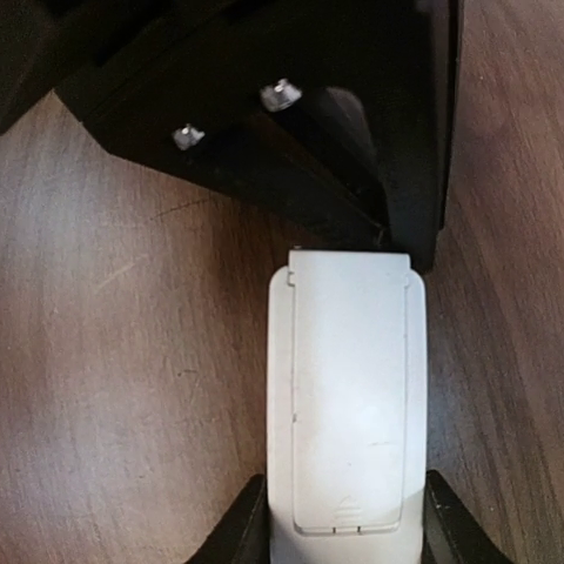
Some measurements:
(1) Straight-line distance, gripper fingertips to the small white rectangular cover plate at (347, 340)? Answer in mm. Digits only.
Solution: 42
